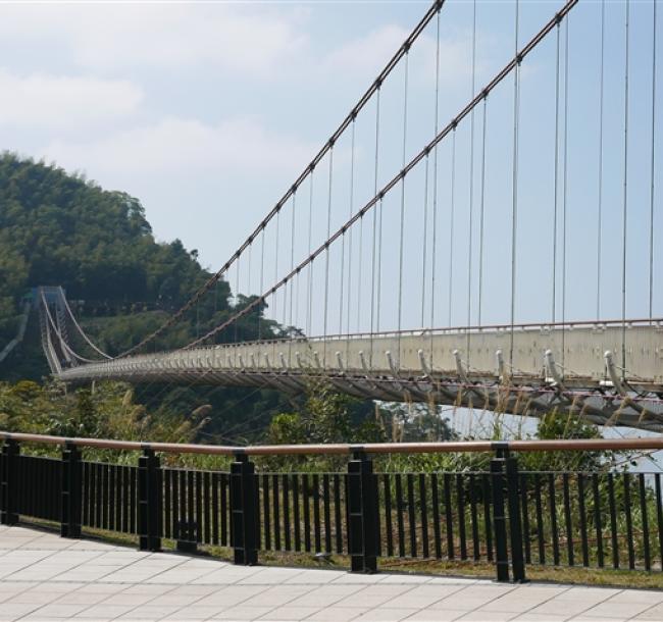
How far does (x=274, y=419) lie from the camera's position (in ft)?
60.7

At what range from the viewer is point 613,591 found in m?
7.19

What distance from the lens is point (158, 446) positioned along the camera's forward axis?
32.4ft

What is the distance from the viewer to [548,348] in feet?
66.5

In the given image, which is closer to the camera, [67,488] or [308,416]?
[67,488]

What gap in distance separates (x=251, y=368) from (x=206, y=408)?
23621 mm

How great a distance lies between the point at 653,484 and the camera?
24.4 ft

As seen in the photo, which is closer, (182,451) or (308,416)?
(182,451)

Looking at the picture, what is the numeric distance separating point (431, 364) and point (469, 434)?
1385 cm

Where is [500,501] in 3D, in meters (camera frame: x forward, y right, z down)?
(7.93, 0.97, 1.10)

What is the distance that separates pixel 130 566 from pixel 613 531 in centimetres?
338

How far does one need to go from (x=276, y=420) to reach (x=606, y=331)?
14.7 ft

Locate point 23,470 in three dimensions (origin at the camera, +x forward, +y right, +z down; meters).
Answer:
(11.72, -2.62, 1.36)

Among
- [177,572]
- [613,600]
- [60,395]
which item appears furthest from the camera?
[60,395]

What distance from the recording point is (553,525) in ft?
24.9

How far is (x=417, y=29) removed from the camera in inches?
1379

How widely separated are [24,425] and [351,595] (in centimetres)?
1264

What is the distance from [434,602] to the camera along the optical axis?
731cm

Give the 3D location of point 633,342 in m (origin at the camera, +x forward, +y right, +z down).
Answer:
(17.02, 3.75, 0.39)

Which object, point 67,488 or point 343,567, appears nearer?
point 343,567

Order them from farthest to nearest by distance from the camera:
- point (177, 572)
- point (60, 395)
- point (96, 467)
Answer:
point (60, 395) > point (96, 467) > point (177, 572)

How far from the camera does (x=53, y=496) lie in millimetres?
11109

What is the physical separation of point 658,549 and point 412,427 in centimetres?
561
